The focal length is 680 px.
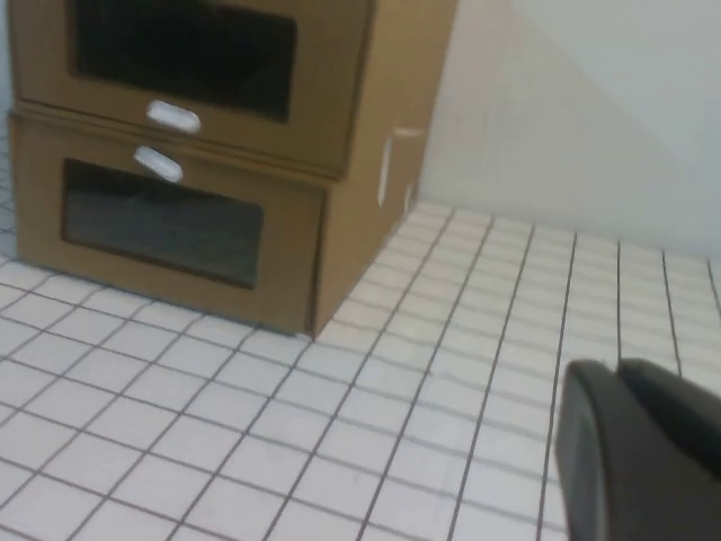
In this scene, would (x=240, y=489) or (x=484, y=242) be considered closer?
(x=240, y=489)

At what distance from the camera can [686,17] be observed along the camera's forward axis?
71.2 cm

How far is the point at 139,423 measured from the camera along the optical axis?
458mm

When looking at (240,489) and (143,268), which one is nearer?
(240,489)

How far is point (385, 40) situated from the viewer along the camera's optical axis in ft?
1.634

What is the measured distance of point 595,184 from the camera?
80.9cm

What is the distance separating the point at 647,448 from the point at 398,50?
1.665ft

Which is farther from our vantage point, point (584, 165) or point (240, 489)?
point (584, 165)

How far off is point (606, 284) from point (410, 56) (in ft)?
1.032

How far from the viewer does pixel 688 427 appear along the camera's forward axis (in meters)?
0.088

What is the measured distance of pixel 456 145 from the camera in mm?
836

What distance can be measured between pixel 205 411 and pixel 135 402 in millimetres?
49

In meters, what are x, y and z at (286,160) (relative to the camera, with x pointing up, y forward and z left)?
(0.087, 0.506, 0.048)

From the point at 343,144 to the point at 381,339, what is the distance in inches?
6.86

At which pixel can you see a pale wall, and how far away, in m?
[587, 103], 0.774 m

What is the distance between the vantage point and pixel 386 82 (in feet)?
1.781

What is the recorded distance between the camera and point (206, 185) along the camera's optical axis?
21.04 inches

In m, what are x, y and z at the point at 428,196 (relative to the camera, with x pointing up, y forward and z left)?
(0.105, 0.874, -0.099)
